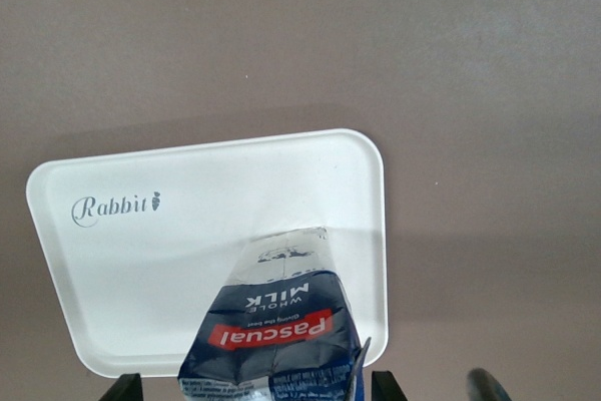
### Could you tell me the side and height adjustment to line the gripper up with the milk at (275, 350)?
8mm right / 13mm up.

